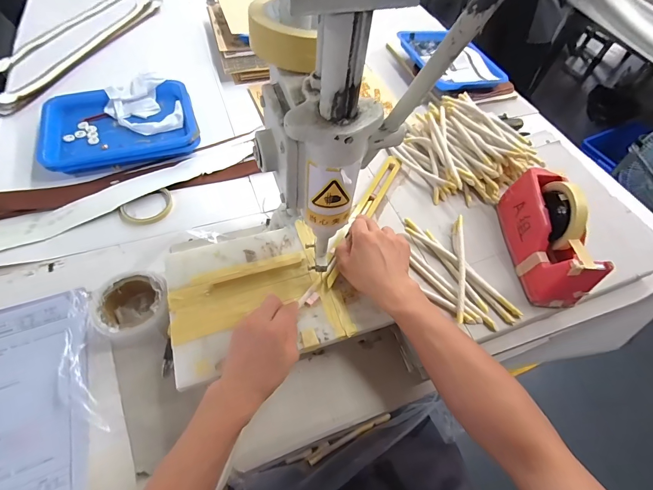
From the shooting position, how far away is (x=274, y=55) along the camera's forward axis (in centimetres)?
32.1

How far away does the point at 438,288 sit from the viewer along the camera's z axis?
49.9 centimetres

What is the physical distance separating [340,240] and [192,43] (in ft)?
2.525

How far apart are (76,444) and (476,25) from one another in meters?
0.593

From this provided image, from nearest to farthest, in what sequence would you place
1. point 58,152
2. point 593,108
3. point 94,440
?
point 94,440 → point 58,152 → point 593,108

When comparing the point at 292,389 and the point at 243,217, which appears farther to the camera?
the point at 243,217

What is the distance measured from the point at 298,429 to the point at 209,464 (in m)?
0.145

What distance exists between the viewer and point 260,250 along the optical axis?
0.519 m

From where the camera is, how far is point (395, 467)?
606 mm

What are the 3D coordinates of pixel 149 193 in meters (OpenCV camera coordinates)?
(-0.331, -0.096, 0.626)

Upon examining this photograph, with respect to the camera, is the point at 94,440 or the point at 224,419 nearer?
the point at 224,419

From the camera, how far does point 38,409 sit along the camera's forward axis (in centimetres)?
41.9

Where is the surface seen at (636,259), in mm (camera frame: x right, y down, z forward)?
(595, 28, 641)

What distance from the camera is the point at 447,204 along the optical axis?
598 mm

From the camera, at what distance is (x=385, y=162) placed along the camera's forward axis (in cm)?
64.1

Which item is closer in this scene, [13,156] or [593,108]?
[13,156]

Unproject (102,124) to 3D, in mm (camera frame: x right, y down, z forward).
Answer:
(-462, -248, 690)

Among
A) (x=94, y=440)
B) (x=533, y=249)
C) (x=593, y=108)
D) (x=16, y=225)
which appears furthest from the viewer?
(x=593, y=108)

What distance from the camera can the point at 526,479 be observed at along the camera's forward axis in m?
0.338

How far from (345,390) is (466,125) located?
523mm

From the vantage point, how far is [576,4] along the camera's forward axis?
5.062ft

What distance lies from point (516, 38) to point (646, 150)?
0.793m

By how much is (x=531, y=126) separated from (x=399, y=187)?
46.3 centimetres
